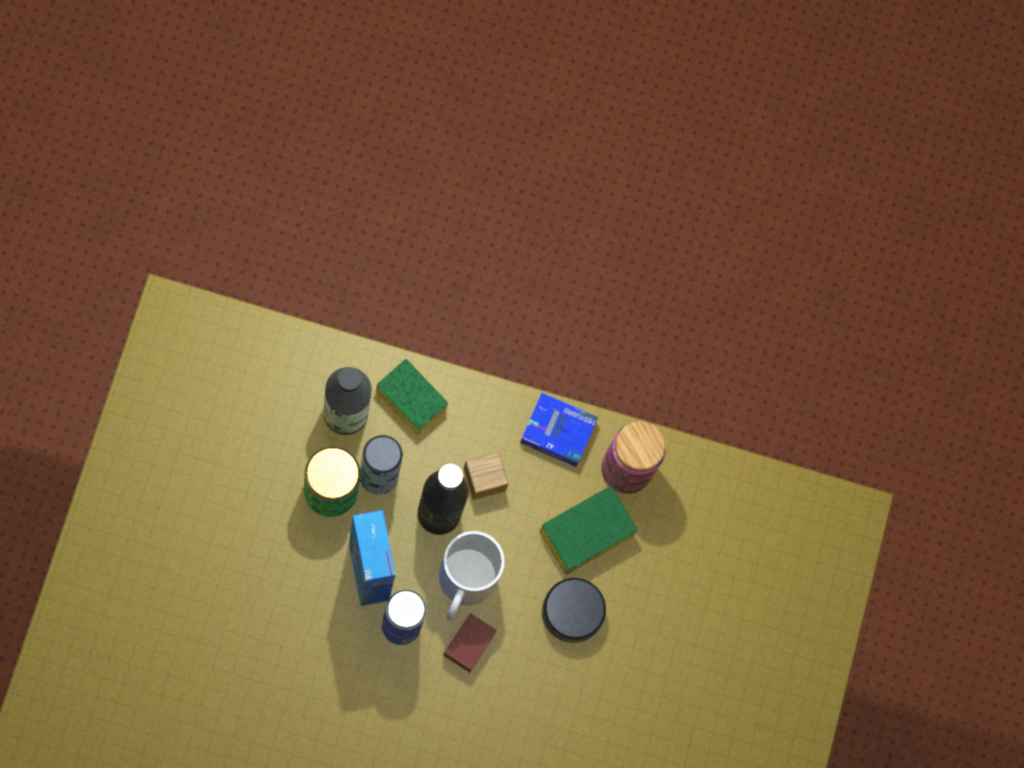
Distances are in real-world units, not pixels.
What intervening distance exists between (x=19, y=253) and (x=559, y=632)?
50.94 inches

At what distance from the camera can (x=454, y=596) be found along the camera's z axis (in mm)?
3407

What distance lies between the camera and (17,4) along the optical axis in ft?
14.106

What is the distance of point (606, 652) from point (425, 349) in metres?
0.916

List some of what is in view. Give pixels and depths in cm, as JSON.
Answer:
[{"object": "jar", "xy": [633, 457], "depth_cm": 336.7}, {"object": "can", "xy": [380, 464], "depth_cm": 334.2}]

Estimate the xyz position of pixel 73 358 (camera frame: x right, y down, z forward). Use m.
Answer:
(-0.716, -0.042, 4.150)

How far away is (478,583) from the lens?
11.304 ft

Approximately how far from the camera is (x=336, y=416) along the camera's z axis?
3.399m

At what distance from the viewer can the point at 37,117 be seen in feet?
13.947

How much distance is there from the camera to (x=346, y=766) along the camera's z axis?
3.370 meters

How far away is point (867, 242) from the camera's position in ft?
14.200

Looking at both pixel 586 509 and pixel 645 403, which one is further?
pixel 645 403

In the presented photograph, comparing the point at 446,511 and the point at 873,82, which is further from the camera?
the point at 873,82

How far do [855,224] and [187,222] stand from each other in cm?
113.0

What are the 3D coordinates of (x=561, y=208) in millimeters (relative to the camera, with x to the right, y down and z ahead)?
(84, -296, 4294)

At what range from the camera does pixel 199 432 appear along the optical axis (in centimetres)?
346.8

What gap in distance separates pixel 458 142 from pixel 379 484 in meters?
1.059
